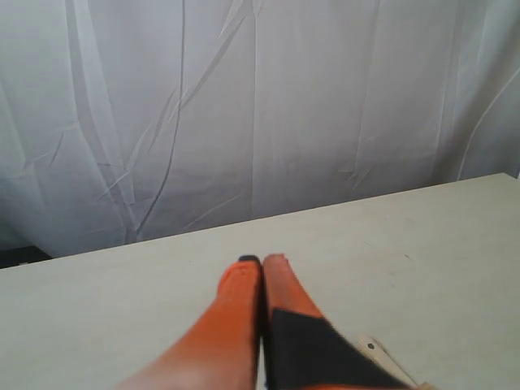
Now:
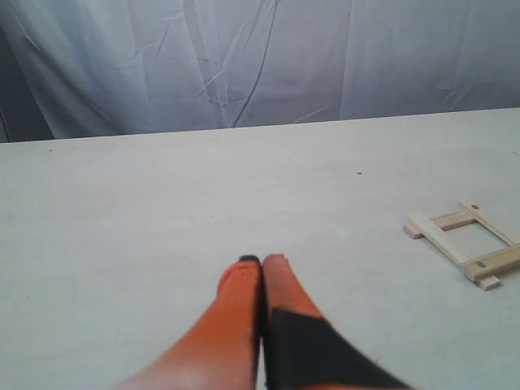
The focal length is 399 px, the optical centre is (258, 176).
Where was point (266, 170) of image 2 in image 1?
[172, 308]
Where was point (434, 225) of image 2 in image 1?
hidden
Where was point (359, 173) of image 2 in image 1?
hidden
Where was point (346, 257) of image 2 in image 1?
out of view
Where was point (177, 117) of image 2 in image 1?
[79, 220]
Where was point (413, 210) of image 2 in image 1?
hidden
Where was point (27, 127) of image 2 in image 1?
out of view
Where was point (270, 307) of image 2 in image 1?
on the gripper
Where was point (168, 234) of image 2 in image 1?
out of view
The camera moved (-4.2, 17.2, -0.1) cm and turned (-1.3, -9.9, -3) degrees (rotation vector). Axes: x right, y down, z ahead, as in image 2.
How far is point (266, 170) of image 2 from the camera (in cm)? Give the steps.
Same point in image 1: (172, 308)
Lens distortion: small
With the camera's turn undone = (172, 308) rotated by (1.3, 9.9, 3) degrees = (236, 292)
Parallax in y = 292 - 170 = 122 px
Pixels from centre = 292 - 176 = 116 px
Depth = (focal length * move down - pixels from centre * move ahead) / parallax = (399 * 17.2 - 116 * (-0.1)) / 122 = (6862.8 - (-11.6)) / 122 = 6874.4 / 122 = 56.3 cm
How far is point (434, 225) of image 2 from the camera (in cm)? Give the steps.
Same point in image 1: hidden, so can't triangulate
Estimated depth: about 44.8 cm
